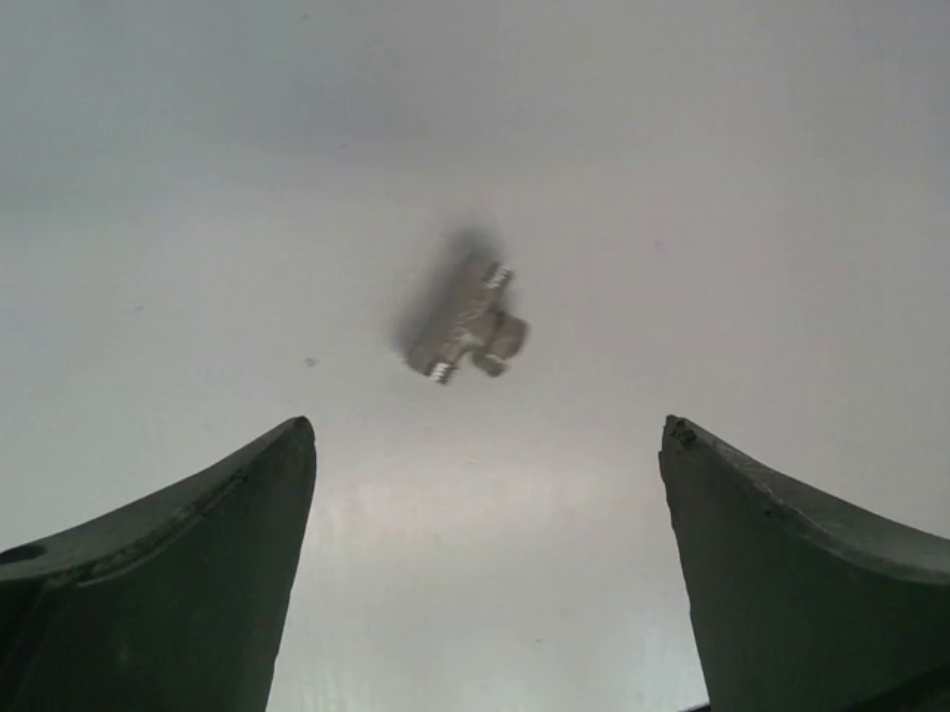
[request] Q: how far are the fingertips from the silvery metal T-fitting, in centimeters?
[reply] 9.7
